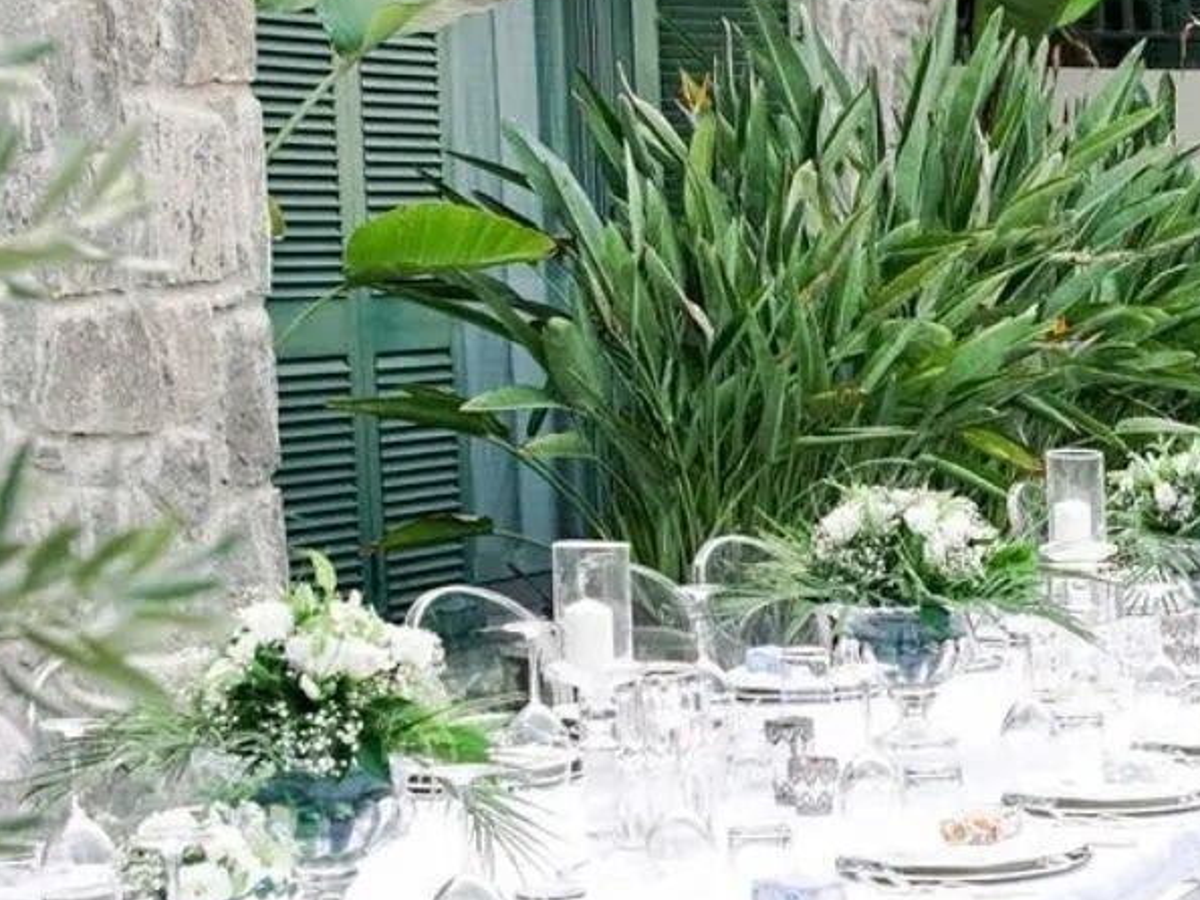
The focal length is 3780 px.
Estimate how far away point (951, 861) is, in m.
4.324
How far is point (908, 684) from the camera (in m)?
5.137
